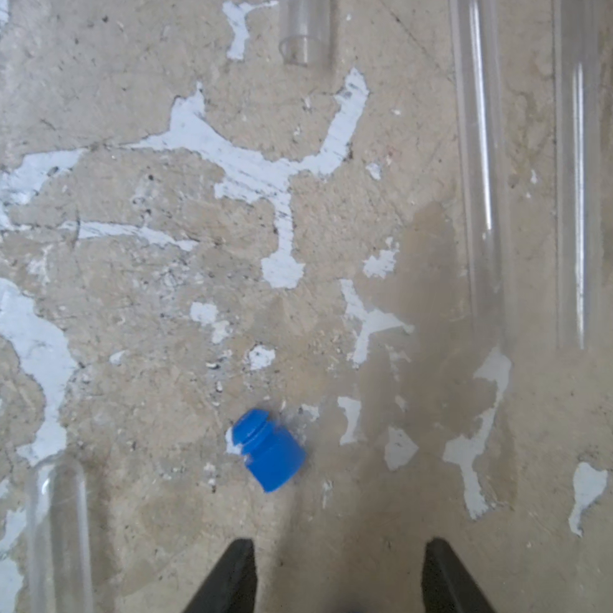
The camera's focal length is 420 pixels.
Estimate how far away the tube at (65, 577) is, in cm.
11.0
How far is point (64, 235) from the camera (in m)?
0.114
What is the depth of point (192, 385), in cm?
12.8
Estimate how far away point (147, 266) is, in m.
0.122
